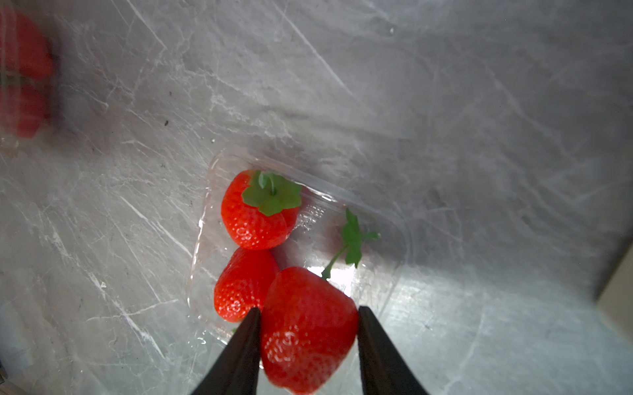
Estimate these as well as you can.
the strawberry at pixel (262, 198) axial distance ahead of gripper (inches) = 1
required lateral move for the strawberry at pixel (262, 198) = left
delta to the container at pixel (313, 243) (gripper frame) (inches) = right: 0, up: 0, forward: 2
Tool tip up/down in camera frame to the strawberry at pixel (262, 198) = up
